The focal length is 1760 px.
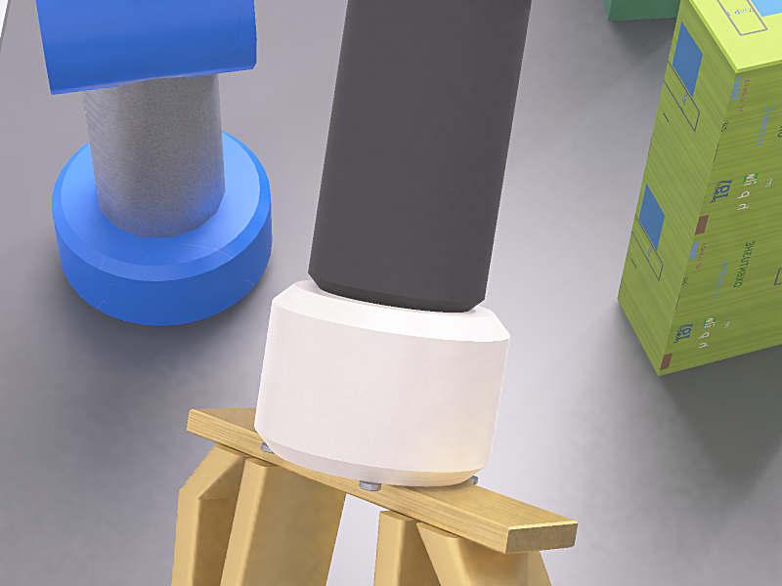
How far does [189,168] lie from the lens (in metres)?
0.633

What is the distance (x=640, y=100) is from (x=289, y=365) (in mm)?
406

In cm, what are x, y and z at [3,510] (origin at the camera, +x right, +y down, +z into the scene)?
(-13.7, 7.7, 62.1)

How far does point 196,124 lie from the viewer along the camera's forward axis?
0.621 metres

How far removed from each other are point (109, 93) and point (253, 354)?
0.399 feet

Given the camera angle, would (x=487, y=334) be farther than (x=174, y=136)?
No

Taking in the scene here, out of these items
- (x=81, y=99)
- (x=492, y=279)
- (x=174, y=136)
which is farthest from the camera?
(x=81, y=99)

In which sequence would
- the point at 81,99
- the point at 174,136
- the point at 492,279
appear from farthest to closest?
1. the point at 81,99
2. the point at 492,279
3. the point at 174,136

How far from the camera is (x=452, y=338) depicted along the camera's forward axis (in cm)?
38.2

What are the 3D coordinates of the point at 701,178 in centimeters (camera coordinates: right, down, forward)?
(10.3, -3.8, 58.6)

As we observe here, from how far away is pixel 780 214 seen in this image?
61.0 cm

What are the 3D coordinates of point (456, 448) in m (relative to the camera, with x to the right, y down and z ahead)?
(0.015, 0.034, 0.388)

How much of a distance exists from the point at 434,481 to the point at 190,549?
0.251ft

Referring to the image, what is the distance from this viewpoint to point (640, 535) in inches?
24.54

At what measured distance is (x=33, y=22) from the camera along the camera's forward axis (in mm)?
778

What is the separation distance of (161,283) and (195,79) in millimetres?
85

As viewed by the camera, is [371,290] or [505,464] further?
[505,464]

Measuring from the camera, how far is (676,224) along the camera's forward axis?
24.20 inches

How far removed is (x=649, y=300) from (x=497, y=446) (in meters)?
0.080

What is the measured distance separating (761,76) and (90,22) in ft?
0.699

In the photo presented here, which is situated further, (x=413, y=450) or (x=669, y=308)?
(x=669, y=308)

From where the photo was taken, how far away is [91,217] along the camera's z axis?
0.662 metres

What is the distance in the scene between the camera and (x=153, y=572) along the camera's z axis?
0.608 metres
